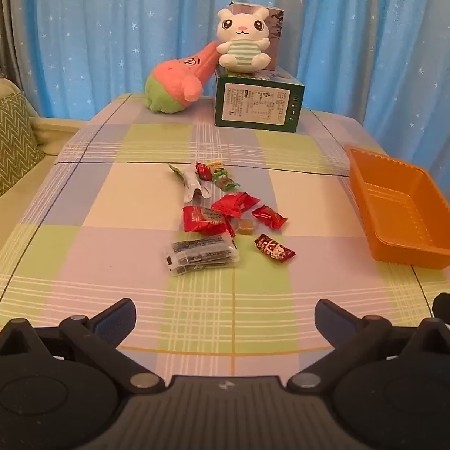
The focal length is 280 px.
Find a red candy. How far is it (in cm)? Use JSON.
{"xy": [265, 214], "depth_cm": 40.3}
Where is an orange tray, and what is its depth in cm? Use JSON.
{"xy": [410, 224], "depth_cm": 44.9}
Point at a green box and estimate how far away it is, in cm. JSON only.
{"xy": [262, 99], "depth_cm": 58.6}
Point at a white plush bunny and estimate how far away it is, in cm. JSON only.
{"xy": [244, 32], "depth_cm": 50.9}
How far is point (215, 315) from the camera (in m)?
0.300
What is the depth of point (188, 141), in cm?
56.2
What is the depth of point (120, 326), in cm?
11.3
